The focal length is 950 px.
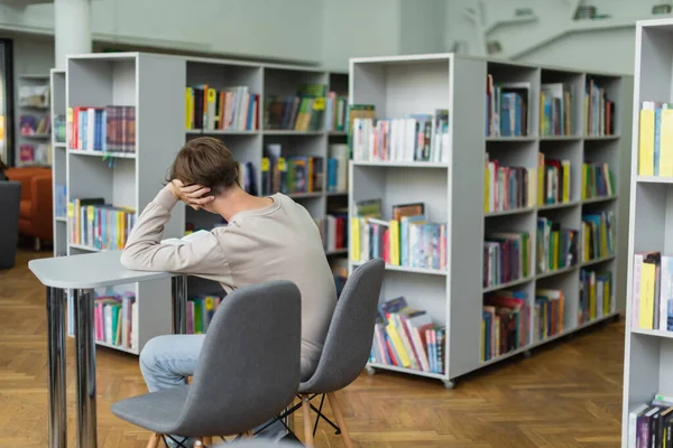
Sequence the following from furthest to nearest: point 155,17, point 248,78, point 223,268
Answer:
point 155,17 → point 248,78 → point 223,268

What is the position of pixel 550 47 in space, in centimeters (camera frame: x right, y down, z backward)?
(224, -185, -991)

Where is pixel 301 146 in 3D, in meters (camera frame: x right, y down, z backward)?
(-0.27, -0.59, -7.14)

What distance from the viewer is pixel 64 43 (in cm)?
819

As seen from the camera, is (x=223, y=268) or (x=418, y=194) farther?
(x=418, y=194)

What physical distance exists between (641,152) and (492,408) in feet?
6.06

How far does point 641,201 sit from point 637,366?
63cm

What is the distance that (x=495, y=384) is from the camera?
5.26 meters

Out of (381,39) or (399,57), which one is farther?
(381,39)

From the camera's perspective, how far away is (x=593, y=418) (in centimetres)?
464

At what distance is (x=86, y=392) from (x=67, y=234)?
331 cm

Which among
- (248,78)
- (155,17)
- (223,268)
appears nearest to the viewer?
(223,268)

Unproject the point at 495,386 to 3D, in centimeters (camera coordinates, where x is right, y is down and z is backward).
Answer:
(87, 90, -521)

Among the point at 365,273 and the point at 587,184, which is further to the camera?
the point at 587,184

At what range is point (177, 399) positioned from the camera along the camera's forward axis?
9.68 feet

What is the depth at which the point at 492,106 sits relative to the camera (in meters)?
5.37

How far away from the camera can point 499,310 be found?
18.7 feet

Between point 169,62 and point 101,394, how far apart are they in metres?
1.99

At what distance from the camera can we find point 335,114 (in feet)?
23.7

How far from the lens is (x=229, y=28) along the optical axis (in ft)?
34.1

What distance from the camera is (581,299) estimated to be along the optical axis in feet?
21.7

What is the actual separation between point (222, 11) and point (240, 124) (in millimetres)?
4443

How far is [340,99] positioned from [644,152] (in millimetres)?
4094
